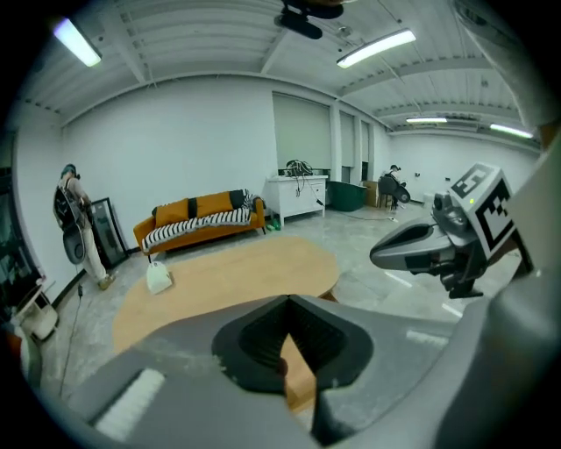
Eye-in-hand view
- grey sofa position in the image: No grey sofa in view.
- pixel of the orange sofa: [202, 219]
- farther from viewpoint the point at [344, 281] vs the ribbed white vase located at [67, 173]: No ribbed white vase in this image.
